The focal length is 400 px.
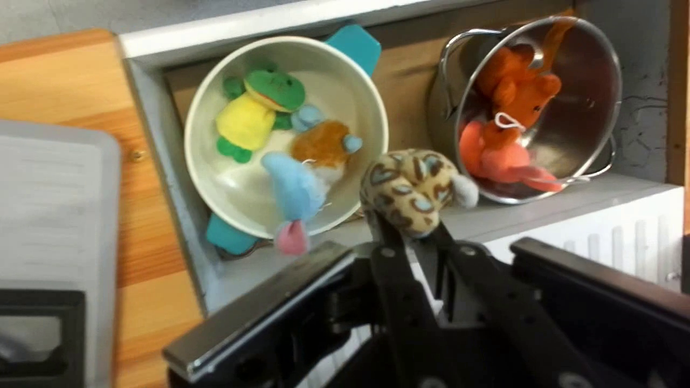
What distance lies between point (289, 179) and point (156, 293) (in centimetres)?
10.0

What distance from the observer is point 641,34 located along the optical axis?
27.8cm

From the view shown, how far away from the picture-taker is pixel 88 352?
0.629 ft

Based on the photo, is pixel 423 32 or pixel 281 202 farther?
pixel 423 32

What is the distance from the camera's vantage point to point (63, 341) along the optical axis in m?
0.18

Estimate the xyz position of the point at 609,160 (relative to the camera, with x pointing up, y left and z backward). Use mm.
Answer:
(28, -214, -318)

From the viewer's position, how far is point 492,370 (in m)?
0.08

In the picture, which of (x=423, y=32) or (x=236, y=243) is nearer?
(x=236, y=243)

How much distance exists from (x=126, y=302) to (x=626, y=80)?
1.210ft

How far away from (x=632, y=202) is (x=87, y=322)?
0.34m

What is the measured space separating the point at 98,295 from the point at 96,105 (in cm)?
9.2

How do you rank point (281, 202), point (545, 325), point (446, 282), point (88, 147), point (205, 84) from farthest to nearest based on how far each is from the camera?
point (281, 202), point (205, 84), point (88, 147), point (446, 282), point (545, 325)

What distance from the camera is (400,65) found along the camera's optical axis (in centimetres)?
30.5

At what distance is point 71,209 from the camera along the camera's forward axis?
0.19 metres

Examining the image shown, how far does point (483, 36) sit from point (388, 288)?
0.26 metres

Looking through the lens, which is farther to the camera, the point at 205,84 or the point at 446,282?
the point at 205,84

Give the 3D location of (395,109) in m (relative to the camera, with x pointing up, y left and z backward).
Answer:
(0.068, -0.041, -0.314)

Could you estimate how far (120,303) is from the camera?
21.3 cm

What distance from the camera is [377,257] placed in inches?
4.74

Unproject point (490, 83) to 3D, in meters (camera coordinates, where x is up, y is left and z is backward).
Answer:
(0.085, -0.112, -0.302)

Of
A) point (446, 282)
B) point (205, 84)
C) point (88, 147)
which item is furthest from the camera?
point (205, 84)

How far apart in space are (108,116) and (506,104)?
0.26m

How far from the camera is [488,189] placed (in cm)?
29.2
